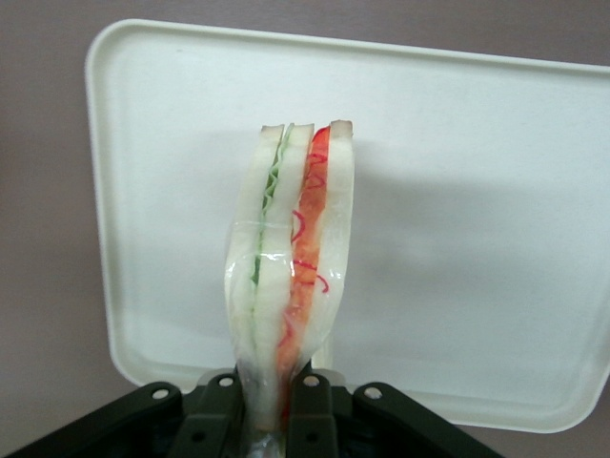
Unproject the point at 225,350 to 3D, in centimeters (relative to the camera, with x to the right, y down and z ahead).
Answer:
(-6.6, 9.4, 29.6)

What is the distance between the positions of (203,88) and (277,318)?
170 mm

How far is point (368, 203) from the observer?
25.1 cm

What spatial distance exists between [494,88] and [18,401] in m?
0.450

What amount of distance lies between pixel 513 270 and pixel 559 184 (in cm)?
6.5

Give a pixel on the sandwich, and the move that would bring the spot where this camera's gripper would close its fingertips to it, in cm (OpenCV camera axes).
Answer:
(289, 305), offset (0.6, -2.7, -3.1)

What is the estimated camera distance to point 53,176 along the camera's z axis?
0.849ft

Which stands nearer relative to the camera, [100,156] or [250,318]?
[250,318]

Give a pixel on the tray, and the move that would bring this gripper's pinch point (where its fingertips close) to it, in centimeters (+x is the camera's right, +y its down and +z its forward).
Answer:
(477,192), offset (12.5, -8.0, 8.2)

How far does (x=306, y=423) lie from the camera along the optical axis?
91mm

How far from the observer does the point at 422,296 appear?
27.2 centimetres

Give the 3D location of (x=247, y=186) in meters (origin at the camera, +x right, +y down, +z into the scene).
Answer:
(-0.027, -0.021, 0.167)

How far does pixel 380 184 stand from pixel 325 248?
117 mm

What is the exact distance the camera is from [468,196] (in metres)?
0.246

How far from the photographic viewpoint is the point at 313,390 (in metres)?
0.112

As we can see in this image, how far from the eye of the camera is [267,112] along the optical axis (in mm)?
237

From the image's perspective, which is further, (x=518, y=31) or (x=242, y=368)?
(x=518, y=31)

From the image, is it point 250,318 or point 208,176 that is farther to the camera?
point 208,176

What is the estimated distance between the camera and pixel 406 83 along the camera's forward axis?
227 millimetres
